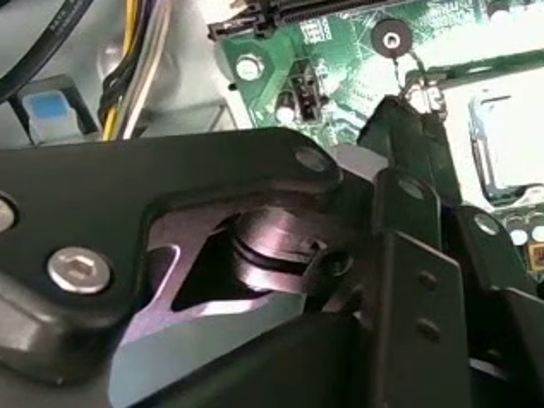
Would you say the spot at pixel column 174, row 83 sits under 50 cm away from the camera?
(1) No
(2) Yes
2

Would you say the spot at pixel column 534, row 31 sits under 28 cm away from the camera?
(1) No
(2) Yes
2

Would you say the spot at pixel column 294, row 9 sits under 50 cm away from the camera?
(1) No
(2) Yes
2

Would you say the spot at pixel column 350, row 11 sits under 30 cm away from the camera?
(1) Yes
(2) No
1

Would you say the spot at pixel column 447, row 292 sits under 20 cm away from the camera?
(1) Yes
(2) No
1

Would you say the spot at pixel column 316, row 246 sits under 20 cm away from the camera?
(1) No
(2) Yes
2

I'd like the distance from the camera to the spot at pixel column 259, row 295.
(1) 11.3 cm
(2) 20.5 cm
1

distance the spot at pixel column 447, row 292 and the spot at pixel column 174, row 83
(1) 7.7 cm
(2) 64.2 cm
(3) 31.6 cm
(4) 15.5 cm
4

